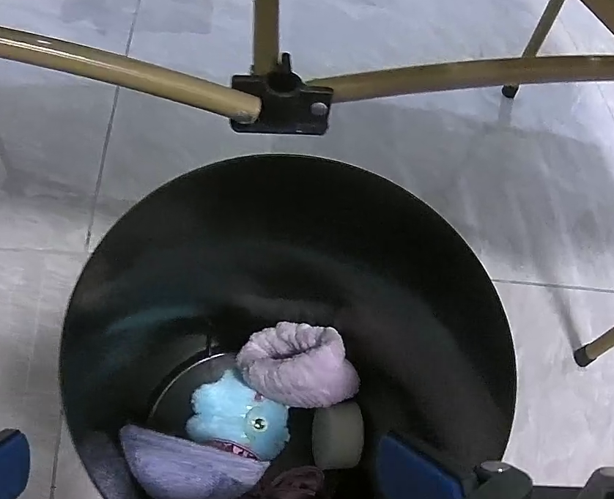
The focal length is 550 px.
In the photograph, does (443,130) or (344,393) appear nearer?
(344,393)

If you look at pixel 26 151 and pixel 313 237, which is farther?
pixel 26 151

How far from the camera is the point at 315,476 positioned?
43.5cm

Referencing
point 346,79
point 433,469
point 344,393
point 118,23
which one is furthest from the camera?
point 118,23

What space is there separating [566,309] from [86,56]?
60.3 cm

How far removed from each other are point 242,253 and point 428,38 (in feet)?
2.06

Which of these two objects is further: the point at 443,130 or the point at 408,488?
the point at 443,130

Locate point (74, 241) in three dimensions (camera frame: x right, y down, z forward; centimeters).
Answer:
(-24.4, -1.1, 54.2)

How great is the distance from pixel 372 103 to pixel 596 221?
0.36m

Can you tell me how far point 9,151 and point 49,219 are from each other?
0.12 meters

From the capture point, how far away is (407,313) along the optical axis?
35.2 cm

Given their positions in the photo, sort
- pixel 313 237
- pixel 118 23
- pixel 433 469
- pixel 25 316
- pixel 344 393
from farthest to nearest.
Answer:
pixel 118 23 > pixel 25 316 > pixel 344 393 > pixel 313 237 > pixel 433 469

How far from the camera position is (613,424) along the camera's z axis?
0.56 metres

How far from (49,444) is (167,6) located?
648 mm

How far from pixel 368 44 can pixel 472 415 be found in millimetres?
651

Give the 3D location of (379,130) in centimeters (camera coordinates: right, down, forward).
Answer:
(9.7, -15.4, 70.0)

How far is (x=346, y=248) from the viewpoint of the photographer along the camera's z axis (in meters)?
0.35

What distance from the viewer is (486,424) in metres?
0.26

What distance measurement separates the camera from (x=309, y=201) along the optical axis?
322 mm

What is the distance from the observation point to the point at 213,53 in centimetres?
72.2

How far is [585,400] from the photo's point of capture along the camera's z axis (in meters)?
0.57

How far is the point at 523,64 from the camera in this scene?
0.25 m

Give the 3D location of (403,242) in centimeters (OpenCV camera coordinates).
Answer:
(5.7, -0.4, 32.1)
